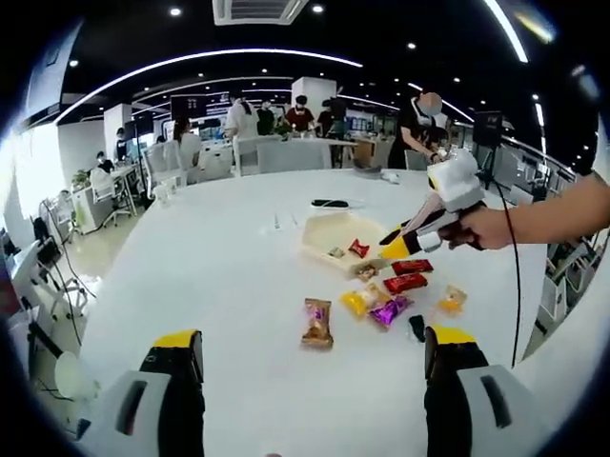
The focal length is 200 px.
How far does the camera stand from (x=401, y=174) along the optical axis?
1187 millimetres

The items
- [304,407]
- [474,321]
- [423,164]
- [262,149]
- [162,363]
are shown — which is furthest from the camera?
[423,164]

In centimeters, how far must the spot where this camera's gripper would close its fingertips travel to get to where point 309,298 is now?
20.7

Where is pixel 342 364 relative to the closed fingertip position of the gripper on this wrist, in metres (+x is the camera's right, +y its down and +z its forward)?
(0.045, 0.117, 0.099)

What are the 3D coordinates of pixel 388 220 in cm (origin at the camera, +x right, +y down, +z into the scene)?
(24.0, -4.9, 58.6)

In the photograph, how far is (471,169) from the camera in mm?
192

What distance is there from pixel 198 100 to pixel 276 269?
2.956 metres

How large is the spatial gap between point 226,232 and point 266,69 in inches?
220.03

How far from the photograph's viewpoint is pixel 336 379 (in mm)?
204

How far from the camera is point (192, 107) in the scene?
1950mm

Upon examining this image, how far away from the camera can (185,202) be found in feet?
2.242

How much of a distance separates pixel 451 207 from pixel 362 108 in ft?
20.909

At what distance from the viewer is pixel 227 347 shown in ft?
0.767

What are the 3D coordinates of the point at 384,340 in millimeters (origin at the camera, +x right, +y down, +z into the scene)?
(108, 152, 252)

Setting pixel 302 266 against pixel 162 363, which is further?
pixel 302 266

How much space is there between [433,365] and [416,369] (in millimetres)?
202

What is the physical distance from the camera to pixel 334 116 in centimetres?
357.9

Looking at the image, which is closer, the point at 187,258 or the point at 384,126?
the point at 187,258

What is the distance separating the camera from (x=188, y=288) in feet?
1.047

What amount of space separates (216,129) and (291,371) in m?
6.590

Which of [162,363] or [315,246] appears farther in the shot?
[315,246]

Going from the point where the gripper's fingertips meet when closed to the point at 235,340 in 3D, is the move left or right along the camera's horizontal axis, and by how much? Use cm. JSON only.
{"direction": "left", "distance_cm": 10.3}

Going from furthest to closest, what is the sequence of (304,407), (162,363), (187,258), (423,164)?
1. (423,164)
2. (187,258)
3. (304,407)
4. (162,363)

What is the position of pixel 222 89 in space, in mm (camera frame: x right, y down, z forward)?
(-2734, -4565, 4603)

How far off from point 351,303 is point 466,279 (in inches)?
11.78

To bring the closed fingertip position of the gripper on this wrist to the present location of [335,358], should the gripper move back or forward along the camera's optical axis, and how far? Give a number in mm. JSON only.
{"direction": "forward", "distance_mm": 107}

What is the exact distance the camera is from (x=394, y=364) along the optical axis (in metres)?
0.216
